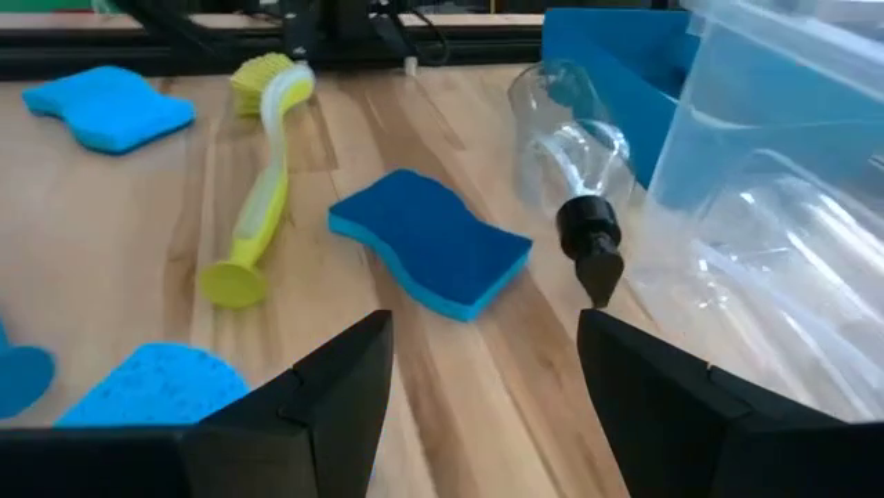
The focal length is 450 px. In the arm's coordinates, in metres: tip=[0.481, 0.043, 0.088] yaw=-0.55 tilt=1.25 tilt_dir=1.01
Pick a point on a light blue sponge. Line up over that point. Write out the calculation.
Light blue sponge: pixel (152, 381)
Going straight down, the gripper lands at: (471, 487)
Error right in the image ~ -0.122 m
Error up in the image ~ 0.025 m
Image right, in the arm's axes = (cos(yaw), sin(yaw)) = (cos(-0.55), sin(-0.55)) = (0.853, -0.523)
Image up, in the arm's axes = (-sin(yaw), cos(yaw)) = (0.523, 0.853)
Move = error right * image right + error up * image up = -0.122 * (0.853, -0.523) + 0.025 * (0.523, 0.853) = (-0.091, 0.085) m
Goal = tip + move = (0.481, 0.043) + (-0.091, 0.085) = (0.390, 0.128) m
Length of the move = sqrt((-0.091)**2 + 0.085**2) = 0.125 m
Lined up to begin with (within 0.02 m)? 0.125 >= 0.02, so no
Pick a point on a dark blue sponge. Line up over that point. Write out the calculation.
Dark blue sponge: pixel (430, 242)
Going straight down, the gripper lands at: (471, 487)
Error right in the image ~ -0.021 m
Error up in the image ~ 0.123 m
Image right, in the arm's axes = (cos(yaw), sin(yaw)) = (cos(-0.55), sin(-0.55)) = (0.853, -0.523)
Image up, in the arm's axes = (-sin(yaw), cos(yaw)) = (0.523, 0.853)
Move = error right * image right + error up * image up = -0.021 * (0.853, -0.523) + 0.123 * (0.523, 0.853) = (0.046, 0.116) m
Goal = tip + move = (0.481, 0.043) + (0.046, 0.116) = (0.527, 0.159) m
Length of the move = sqrt(0.046**2 + 0.116**2) = 0.125 m
Lined up to begin with (within 0.02 m)? 0.125 >= 0.02, so no
